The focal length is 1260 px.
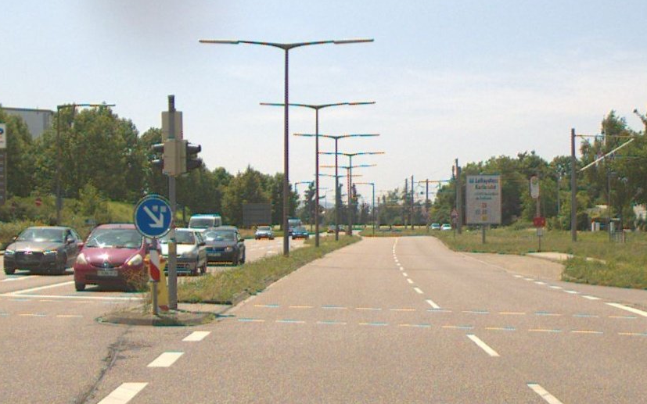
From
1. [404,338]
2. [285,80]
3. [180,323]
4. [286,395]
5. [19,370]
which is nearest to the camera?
[286,395]

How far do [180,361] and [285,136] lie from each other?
39.6m

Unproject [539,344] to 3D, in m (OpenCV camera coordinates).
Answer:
(2.92, 1.83, 16.90)

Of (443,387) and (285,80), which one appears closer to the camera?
(443,387)

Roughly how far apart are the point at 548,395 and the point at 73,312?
12.3 meters

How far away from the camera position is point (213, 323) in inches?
785

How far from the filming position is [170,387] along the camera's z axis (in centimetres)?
1193

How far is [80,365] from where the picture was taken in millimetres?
13956

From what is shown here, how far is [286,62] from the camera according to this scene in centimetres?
5368

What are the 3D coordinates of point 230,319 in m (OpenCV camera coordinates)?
(-1.52, 1.84, 20.75)

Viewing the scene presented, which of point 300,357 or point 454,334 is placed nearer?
point 300,357

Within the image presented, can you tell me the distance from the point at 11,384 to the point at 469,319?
10.6 m

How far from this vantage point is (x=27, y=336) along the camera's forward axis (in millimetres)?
17390

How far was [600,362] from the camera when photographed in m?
14.7

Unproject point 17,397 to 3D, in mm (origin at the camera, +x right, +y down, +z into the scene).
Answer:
(-2729, 1669, 11395)

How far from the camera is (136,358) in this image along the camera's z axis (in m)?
14.6

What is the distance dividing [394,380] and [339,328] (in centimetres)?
638

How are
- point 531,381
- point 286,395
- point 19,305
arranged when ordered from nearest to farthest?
point 286,395, point 531,381, point 19,305

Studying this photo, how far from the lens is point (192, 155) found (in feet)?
76.7

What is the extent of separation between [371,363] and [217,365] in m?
1.73

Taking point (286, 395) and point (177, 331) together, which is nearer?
point (286, 395)

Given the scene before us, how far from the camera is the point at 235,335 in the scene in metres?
17.5

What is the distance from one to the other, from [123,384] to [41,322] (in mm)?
8142
